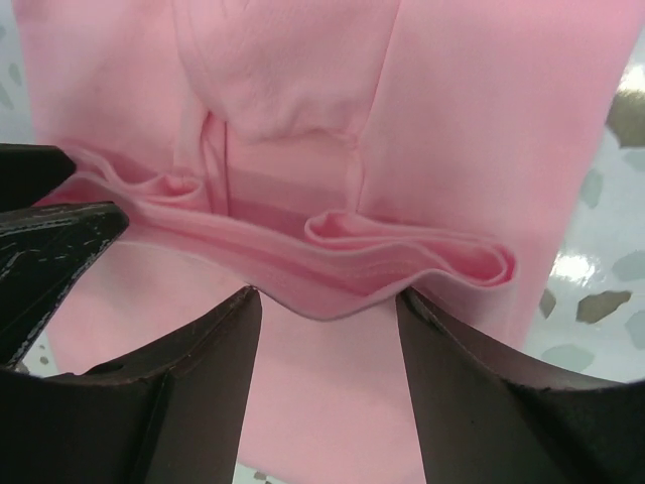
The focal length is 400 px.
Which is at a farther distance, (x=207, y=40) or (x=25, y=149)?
(x=25, y=149)

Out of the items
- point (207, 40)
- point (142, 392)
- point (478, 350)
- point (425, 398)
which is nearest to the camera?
point (142, 392)

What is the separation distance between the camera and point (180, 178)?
17.2 cm

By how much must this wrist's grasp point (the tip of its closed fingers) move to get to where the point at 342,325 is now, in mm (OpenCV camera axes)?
(7, 17, 31)

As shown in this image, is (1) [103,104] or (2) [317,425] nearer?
(1) [103,104]

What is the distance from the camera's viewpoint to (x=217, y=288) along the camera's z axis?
19.6cm

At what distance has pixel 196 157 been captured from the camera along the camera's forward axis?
174mm

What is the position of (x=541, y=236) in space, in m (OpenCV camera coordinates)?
(0.081, -0.005, 0.151)

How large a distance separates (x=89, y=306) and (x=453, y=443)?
0.219m

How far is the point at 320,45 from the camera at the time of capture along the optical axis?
134mm

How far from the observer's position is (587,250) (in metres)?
0.149

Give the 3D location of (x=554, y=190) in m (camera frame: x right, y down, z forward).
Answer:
(0.082, -0.021, 0.144)

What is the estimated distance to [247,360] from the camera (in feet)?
0.422

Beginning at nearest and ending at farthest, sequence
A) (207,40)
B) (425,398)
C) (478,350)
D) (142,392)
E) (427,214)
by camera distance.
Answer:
(142,392), (478,350), (425,398), (207,40), (427,214)

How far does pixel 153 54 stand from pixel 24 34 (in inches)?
2.76

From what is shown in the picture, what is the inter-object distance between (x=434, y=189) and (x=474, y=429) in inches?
3.89

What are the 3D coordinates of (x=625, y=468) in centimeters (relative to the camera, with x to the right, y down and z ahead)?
(3.0, 2.2, 4.0)

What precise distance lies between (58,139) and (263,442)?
194mm

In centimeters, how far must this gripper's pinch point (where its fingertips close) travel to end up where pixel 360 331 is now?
3.8

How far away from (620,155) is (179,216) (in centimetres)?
16.3

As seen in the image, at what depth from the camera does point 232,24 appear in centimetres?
13.0

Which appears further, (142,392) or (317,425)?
(317,425)

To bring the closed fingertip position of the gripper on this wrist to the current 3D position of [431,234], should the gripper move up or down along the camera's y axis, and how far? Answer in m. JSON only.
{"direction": "up", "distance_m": 0.023}

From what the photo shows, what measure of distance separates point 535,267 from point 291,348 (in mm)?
114

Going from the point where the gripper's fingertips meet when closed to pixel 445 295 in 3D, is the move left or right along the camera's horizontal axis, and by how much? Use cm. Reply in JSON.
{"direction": "right", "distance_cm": 4.2}

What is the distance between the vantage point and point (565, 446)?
50 mm

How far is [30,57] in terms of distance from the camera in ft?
0.613
